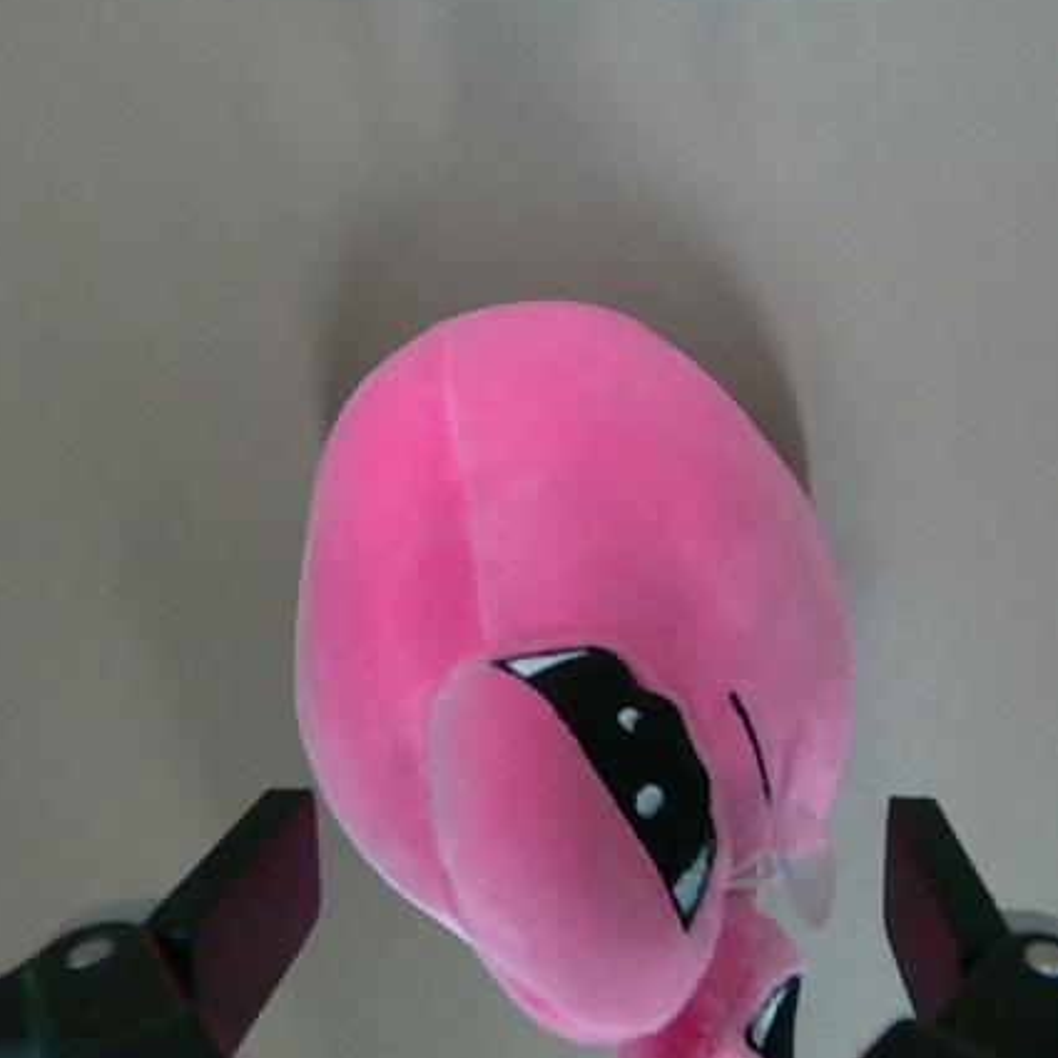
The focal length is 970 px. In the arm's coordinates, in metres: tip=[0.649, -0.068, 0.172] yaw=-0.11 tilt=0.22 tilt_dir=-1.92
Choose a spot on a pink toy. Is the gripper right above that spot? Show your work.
Pink toy: pixel (576, 655)
Where the gripper would land: (607, 840)
Offset right in the image ≈ -0.008 m
Offset up in the image ≈ 0.022 m
Image right, in the arm's axes = (cos(yaw), sin(yaw)) = (cos(-0.11), sin(-0.11)) = (0.994, -0.110)
Image up, in the arm's axes = (-sin(yaw), cos(yaw)) = (0.110, 0.994)
Move = offset right × image right + offset up × image up = -0.008 × (0.994, -0.110) + 0.022 × (0.110, 0.994) = (-0.006, 0.023) m
Target = tip + move = (0.649, -0.068) + (-0.006, 0.023) = (0.643, -0.045) m
Distance to move = √((-0.006)² + 0.023²) = 0.024 m
Lined up (within 0.02 m)? 0.024 ≥ 0.02, so no
